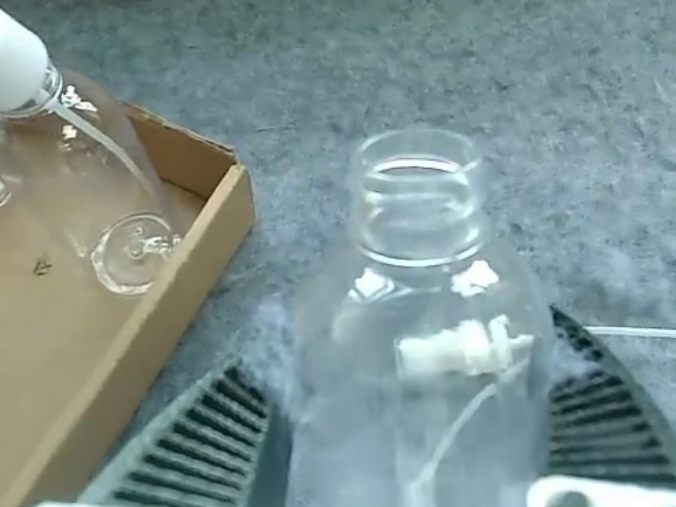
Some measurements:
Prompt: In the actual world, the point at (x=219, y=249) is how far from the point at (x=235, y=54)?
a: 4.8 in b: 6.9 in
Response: a

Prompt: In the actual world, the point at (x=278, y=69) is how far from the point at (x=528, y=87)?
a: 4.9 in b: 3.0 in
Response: a

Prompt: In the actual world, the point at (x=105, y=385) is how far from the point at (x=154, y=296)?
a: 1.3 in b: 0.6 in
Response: a

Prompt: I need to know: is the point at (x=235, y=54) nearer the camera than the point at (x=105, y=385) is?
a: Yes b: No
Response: b

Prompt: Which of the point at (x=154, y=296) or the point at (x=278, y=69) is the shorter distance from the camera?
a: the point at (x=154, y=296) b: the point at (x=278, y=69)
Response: a

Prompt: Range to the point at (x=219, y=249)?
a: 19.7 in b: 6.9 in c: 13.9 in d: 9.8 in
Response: d

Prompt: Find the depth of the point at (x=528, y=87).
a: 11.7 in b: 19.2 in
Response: a

